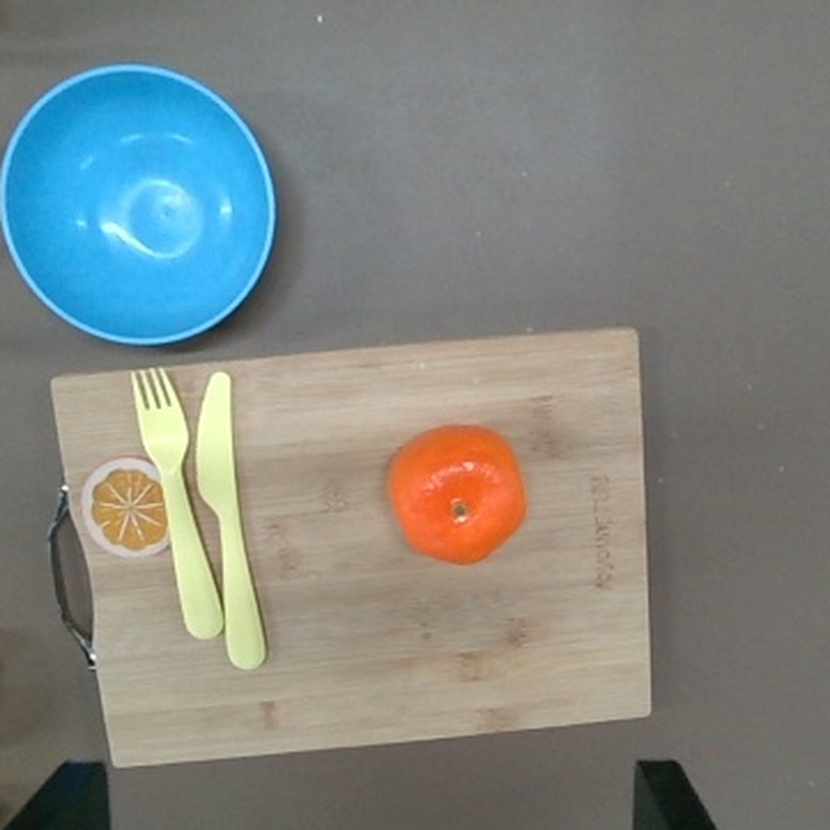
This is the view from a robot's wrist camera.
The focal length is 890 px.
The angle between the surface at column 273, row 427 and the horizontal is 0 degrees.
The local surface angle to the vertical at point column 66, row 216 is 47 degrees.
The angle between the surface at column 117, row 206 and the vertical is 74 degrees.
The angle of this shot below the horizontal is 82 degrees.
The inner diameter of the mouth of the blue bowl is 12.4 cm.
